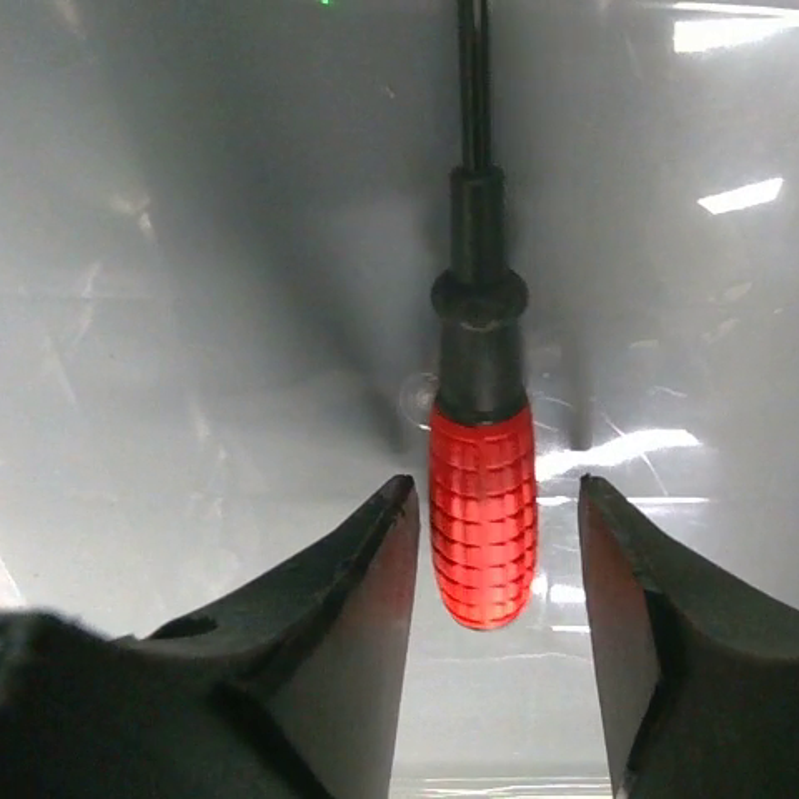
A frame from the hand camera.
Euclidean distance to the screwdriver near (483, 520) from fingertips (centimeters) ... 1.0
